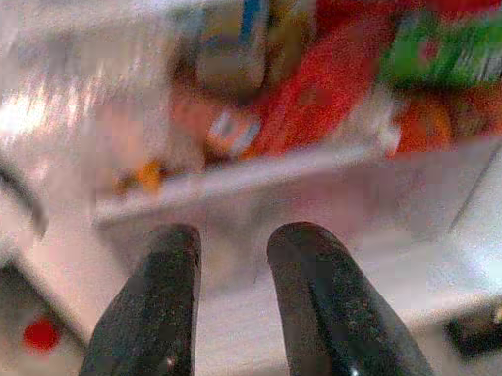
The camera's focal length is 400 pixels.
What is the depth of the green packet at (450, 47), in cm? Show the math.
Actual span ≈ 6.6 cm
Opposite edges: (450, 23), (450, 86)
Span in pixels = 86 − 23 = 63 px
Depth = focal length × actual span / span in pixels = 400 × 6.6 / 63 = 41.9 cm
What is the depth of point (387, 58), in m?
0.39
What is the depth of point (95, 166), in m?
0.27
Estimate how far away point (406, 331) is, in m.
0.06
